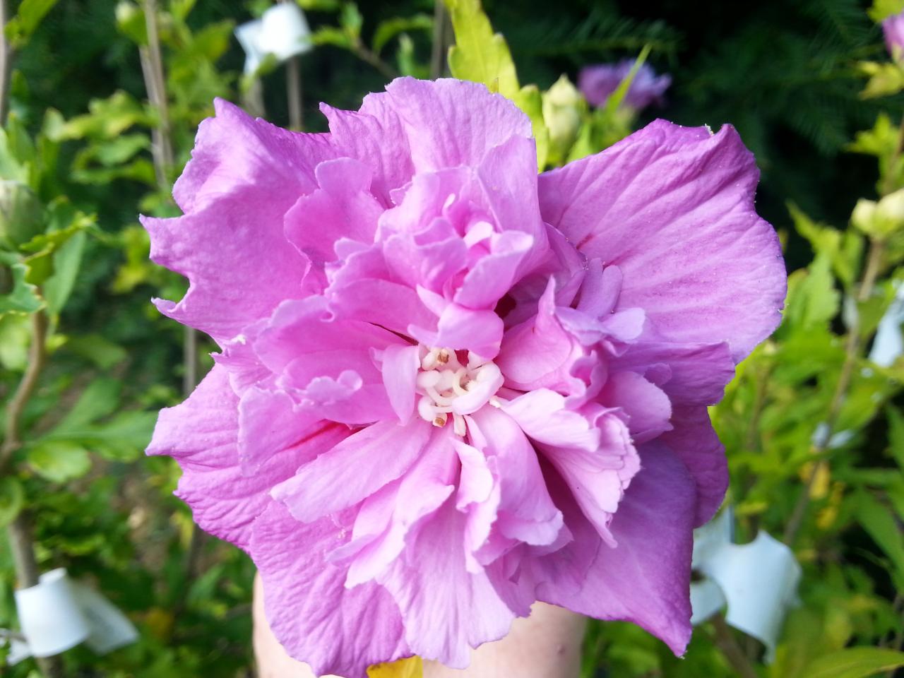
As far as I can tell, the thin twig at column 837, row 394 is 293 mm from the camera.
The green flower bud at column 562, row 116 has a depth from the camera of 225 mm.
The range from the camera to the flower center is 169 mm.
In this image, the depth of the white plastic plant tag at column 756, row 586 is roughly 235 mm.
Seen from the camera, of pixel column 15, row 335 and pixel column 484, row 304 the further one is pixel column 15, row 335.
The 3D distance between the white plastic plant tag at column 756, row 586 and the green flower bud at column 562, row 116 comes to 123 mm.
Pixel column 236, row 497 lies at roughly 177 mm from the camera.
The estimated depth of pixel column 488, row 328 from the camera is 160 mm.
